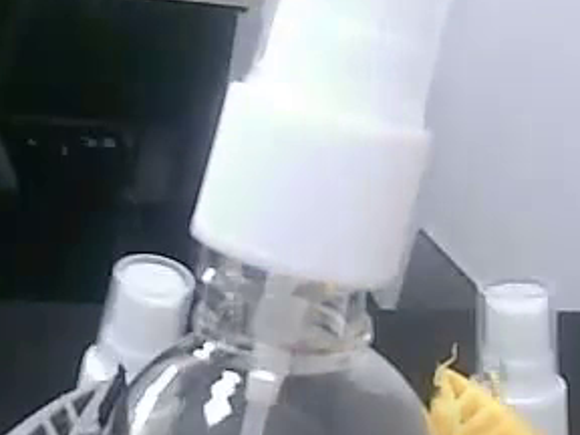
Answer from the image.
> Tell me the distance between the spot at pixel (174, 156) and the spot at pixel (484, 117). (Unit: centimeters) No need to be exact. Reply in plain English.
In the real scene, the spot at pixel (174, 156) and the spot at pixel (484, 117) are separated by 66 centimeters, point to point.
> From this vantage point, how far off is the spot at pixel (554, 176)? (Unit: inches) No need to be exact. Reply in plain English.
The z-distance from the camera to the spot at pixel (554, 176) is 47 inches.
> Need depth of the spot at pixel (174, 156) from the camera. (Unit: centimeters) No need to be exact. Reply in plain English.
In camera coordinates, the spot at pixel (174, 156) has a depth of 175 centimeters.
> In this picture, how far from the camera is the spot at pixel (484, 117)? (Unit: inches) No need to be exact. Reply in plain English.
In camera coordinates, the spot at pixel (484, 117) has a depth of 52 inches.
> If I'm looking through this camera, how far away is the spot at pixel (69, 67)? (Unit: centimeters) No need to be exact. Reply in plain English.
Seen from the camera, the spot at pixel (69, 67) lies at a depth of 164 centimeters.
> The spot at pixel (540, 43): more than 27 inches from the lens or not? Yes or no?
Yes
